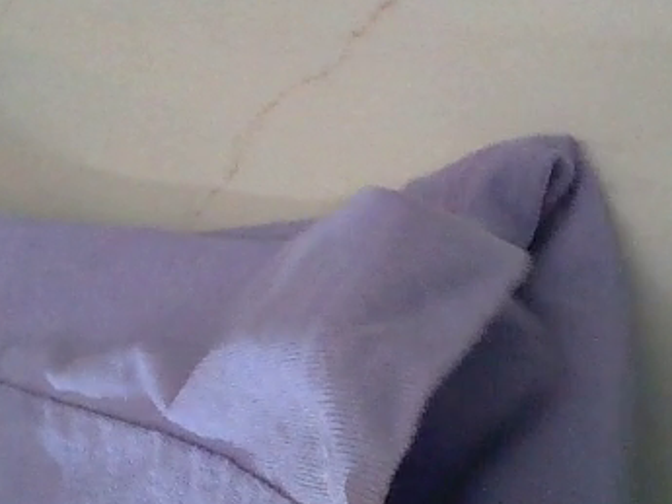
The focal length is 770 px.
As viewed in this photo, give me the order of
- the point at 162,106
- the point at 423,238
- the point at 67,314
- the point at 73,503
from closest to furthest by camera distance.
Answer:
the point at 423,238
the point at 73,503
the point at 67,314
the point at 162,106

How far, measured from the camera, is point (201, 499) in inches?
6.71

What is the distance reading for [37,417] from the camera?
205mm

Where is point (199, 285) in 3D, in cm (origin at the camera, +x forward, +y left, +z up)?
(19.6, 3.4, -0.9)

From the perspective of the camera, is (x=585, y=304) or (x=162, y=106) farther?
(x=162, y=106)

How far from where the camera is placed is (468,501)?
13.4 cm

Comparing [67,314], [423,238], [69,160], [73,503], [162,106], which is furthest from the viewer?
[69,160]

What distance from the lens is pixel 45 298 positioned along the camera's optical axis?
221 millimetres

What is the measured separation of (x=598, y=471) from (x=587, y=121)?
0.232ft

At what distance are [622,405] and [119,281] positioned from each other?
0.445ft

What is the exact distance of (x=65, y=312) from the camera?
0.707 feet

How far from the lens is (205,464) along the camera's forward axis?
17.2 cm

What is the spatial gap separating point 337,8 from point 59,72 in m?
0.132

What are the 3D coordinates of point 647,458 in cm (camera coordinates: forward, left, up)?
(13.9, -5.9, -3.9)

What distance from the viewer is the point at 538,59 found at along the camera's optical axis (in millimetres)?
165

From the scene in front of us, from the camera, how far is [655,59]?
0.149 metres

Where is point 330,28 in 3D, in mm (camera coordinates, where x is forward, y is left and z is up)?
(206, 1, 59)

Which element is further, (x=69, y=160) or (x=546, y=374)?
(x=69, y=160)

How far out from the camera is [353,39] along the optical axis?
7.86 inches

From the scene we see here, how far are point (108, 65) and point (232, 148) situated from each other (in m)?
0.075

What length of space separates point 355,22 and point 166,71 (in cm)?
7.6

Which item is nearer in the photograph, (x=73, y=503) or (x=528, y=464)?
(x=528, y=464)

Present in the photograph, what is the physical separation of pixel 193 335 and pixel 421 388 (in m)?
0.095
